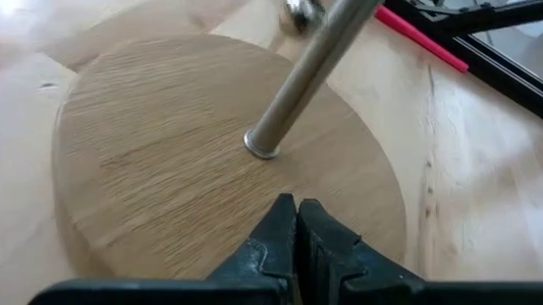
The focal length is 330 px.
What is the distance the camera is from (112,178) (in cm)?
9.6

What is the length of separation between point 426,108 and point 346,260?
15.0 centimetres

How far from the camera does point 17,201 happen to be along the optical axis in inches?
3.35

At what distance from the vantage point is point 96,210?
0.089 meters

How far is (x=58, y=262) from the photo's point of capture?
82 mm

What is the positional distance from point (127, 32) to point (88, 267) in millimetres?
95

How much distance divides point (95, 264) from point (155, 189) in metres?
0.026

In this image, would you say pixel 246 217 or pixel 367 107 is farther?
pixel 367 107

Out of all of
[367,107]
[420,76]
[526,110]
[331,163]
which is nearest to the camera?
[331,163]

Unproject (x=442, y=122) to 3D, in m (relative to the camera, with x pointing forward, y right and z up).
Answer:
(0.185, 0.095, 0.017)

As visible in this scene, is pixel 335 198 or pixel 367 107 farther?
pixel 367 107

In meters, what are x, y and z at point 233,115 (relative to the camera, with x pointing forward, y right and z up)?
(0.127, -0.015, 0.014)

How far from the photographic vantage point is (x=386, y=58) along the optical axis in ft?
0.668

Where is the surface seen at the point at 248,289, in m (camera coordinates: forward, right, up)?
(0.034, -0.002, -0.014)

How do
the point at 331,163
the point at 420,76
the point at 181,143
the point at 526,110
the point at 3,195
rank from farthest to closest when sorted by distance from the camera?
the point at 526,110 → the point at 420,76 → the point at 331,163 → the point at 181,143 → the point at 3,195

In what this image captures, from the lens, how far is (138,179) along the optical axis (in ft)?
0.324

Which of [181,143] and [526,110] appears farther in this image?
[526,110]

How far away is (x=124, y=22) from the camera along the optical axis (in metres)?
0.136

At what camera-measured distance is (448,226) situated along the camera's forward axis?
0.467 ft

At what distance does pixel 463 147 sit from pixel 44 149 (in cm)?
19.0

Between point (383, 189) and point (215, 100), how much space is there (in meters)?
0.077

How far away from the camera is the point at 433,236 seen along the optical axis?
136 millimetres

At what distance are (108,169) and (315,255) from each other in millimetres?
65
